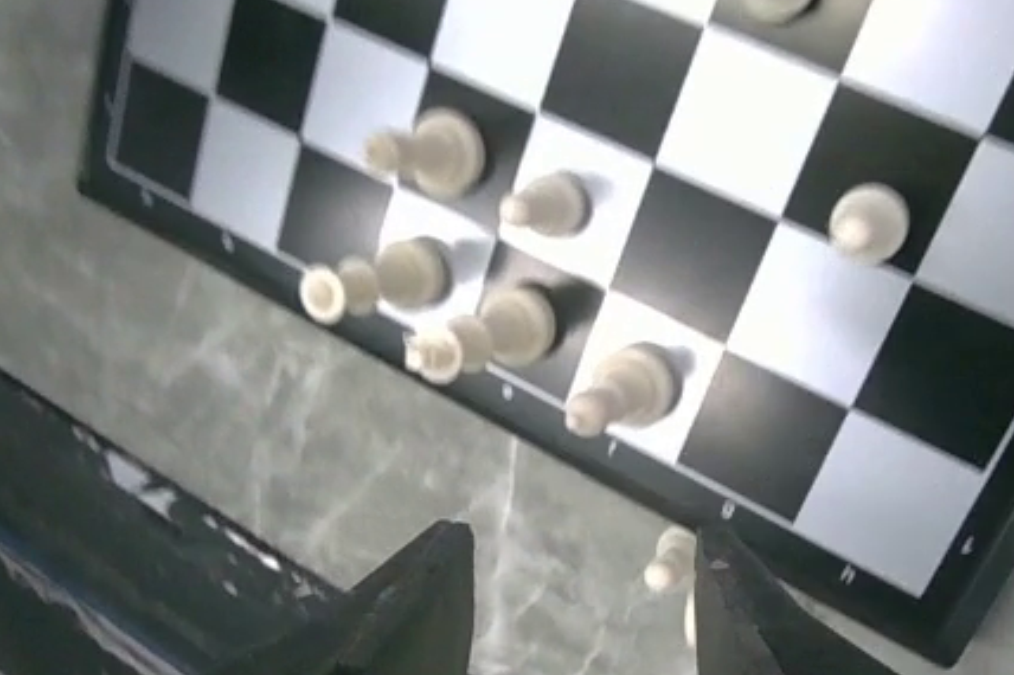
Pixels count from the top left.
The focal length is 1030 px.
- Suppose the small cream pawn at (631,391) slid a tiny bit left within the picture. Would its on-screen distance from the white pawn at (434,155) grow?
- No.
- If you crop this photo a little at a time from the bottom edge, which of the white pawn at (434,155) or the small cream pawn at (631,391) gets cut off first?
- The small cream pawn.
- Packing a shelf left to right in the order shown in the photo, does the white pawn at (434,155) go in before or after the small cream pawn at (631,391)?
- Before.
